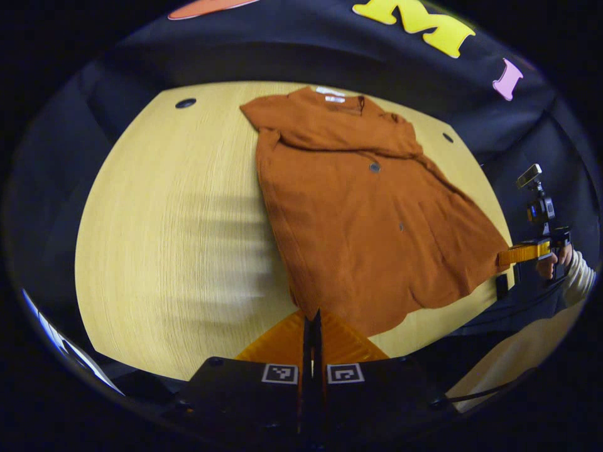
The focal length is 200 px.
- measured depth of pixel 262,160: 11.2 inches
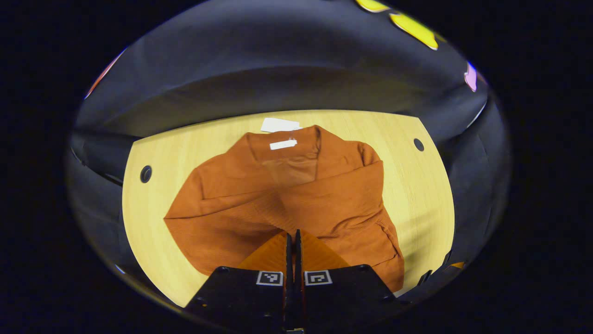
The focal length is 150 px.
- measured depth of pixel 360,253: 6.6 inches
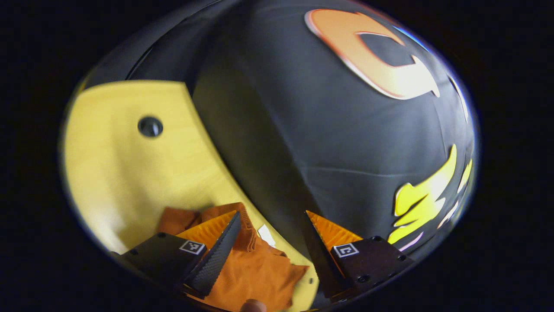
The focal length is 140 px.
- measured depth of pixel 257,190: 10.7 inches
